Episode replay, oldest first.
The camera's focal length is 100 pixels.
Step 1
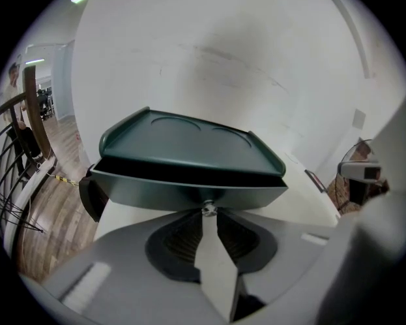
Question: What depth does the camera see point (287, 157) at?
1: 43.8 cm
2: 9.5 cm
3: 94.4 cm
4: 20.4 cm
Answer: 1

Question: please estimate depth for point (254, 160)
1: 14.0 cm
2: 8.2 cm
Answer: 1

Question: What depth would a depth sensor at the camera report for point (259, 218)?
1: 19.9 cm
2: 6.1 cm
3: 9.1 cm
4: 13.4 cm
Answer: 2

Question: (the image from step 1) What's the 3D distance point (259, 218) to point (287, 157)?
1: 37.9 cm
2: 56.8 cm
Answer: 2

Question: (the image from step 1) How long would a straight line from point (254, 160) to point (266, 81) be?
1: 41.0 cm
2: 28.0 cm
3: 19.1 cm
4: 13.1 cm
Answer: 1

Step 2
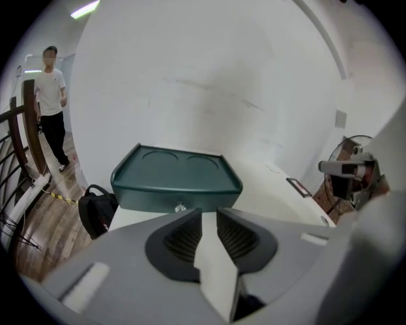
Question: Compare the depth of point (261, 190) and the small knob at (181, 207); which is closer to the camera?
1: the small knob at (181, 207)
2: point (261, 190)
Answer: 1

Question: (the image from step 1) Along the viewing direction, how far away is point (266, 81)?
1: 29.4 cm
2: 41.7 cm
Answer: 1

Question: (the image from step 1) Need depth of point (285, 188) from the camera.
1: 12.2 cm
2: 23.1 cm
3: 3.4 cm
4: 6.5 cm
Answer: 1

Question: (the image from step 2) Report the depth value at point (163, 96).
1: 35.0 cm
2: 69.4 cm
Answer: 1

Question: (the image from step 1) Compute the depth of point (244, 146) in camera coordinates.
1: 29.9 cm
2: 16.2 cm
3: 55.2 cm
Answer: 2

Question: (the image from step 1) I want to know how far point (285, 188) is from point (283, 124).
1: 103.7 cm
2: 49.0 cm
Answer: 2

